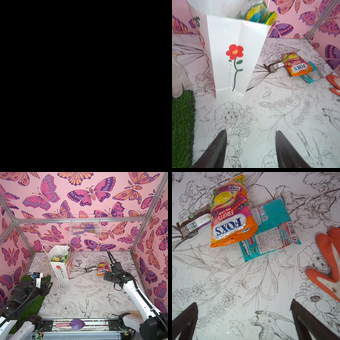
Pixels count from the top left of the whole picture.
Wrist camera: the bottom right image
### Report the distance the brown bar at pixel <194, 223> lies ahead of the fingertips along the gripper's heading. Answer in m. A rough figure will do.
0.23

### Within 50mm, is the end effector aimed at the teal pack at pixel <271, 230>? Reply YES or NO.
NO

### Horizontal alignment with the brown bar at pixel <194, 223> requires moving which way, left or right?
left

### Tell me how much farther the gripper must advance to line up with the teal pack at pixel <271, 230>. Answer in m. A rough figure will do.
0.17

